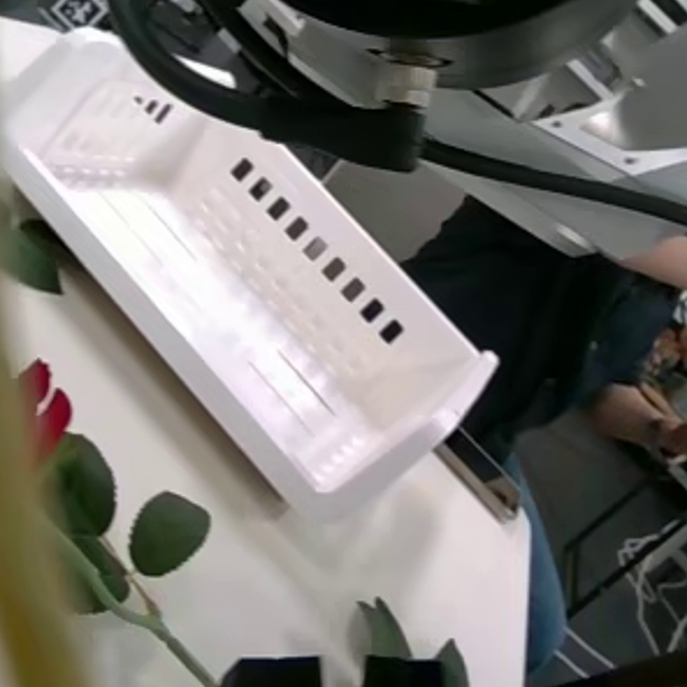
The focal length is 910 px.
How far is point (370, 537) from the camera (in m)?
0.648
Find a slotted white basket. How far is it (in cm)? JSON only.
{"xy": [284, 319], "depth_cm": 80.2}
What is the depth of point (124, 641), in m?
0.402
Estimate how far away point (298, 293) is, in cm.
80.7
